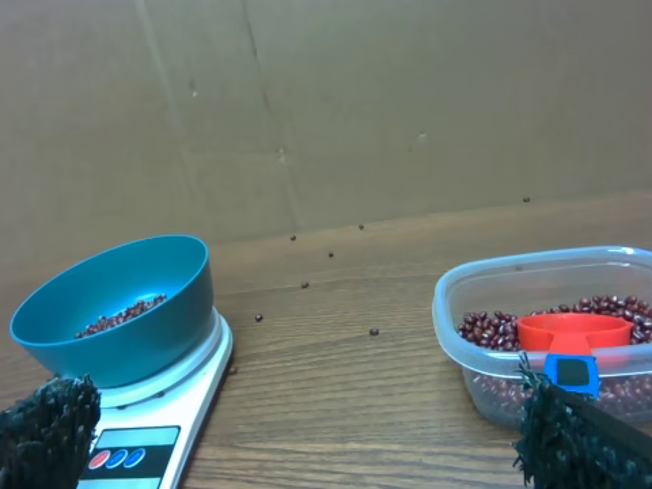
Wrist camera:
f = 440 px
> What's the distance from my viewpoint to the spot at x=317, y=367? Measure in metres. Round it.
Roughly 0.38 m from the viewpoint.
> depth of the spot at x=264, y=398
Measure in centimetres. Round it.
Roughly 36 cm.
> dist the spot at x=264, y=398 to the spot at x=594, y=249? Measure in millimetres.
276 mm
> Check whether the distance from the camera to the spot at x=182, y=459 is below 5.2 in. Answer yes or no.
No.
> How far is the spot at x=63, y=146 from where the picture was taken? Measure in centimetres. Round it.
Looks like 65 cm.
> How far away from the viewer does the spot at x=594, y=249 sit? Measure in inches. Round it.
It's about 13 in away.
